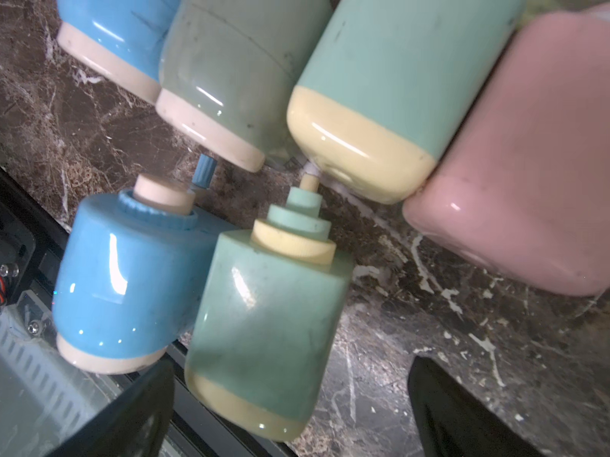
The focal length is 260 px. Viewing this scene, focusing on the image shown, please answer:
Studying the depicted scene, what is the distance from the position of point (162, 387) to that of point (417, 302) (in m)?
0.134

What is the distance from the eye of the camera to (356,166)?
84mm

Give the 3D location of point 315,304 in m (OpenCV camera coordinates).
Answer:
(0.003, 0.024, 0.088)

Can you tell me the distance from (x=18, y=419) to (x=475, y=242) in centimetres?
36.8

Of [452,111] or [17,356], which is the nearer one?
[452,111]

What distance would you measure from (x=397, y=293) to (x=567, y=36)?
12.1 centimetres

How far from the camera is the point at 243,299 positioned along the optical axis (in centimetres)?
8.9

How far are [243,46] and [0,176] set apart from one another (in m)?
0.285

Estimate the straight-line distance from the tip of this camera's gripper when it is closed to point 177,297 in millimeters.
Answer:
61

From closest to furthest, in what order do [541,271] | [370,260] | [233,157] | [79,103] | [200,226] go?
[541,271], [233,157], [200,226], [370,260], [79,103]

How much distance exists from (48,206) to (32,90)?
0.094 metres

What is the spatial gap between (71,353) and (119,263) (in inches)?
1.79

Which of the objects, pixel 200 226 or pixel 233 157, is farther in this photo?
pixel 200 226

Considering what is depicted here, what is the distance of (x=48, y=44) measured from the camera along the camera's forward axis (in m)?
0.203

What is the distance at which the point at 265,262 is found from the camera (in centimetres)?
8.8

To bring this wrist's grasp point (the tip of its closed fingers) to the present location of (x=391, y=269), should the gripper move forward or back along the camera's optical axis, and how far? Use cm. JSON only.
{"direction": "forward", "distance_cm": 6.1}

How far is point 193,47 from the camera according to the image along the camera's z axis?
8.4cm

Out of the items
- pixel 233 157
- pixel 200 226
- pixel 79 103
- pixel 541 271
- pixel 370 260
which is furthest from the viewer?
pixel 79 103

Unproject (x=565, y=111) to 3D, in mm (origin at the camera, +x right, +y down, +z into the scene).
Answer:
(70, -30, 72)

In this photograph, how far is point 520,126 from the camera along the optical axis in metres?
0.074

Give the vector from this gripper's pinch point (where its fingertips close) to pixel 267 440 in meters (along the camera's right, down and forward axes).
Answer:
(-0.023, 0.086, 0.081)

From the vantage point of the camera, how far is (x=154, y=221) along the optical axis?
0.348ft

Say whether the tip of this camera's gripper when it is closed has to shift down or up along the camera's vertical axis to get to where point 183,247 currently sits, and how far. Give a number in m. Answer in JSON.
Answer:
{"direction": "up", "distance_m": 0.043}

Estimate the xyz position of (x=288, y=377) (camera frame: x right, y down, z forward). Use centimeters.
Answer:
(-0.6, 4.9, 9.0)

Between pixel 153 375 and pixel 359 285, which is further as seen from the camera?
pixel 359 285

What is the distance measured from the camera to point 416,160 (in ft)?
0.265

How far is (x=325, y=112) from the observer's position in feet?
0.270
